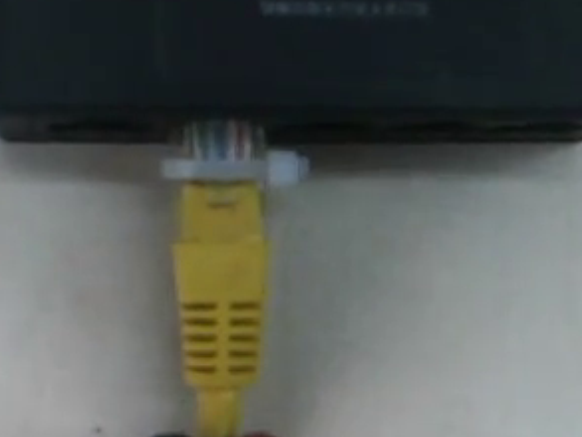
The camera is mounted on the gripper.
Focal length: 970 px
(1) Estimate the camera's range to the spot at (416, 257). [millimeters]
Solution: 138 mm
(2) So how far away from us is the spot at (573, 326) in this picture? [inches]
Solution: 5.6 in
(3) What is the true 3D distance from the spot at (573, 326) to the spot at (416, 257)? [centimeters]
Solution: 2.5 cm
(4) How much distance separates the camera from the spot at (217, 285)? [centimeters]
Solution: 10.9 cm
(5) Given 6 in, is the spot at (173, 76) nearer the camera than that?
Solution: yes
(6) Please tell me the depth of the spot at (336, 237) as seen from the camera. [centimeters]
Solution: 13.5 cm
